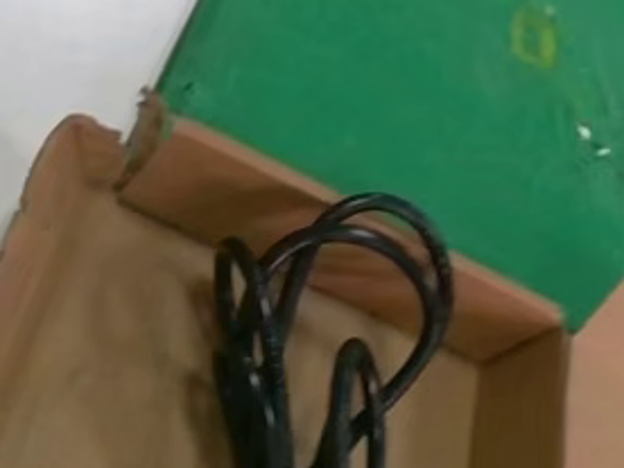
| depth reading for the box floor seen at (48, 426) | 0.29 m |
| camera-to-spot at (249, 365) distance | 0.29 m |
